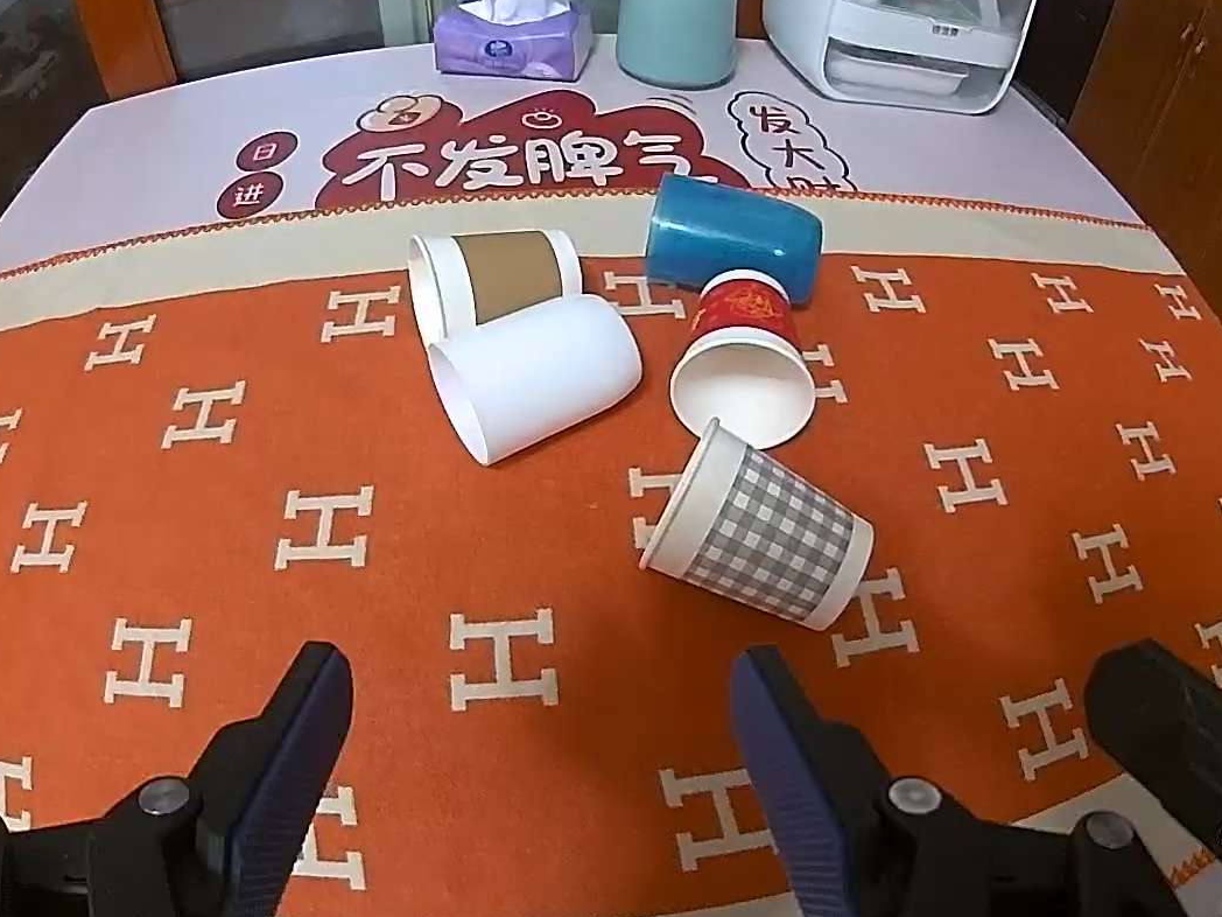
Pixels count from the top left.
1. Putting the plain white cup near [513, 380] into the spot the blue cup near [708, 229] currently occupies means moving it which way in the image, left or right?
Right.
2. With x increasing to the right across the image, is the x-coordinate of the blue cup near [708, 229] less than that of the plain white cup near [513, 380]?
No.
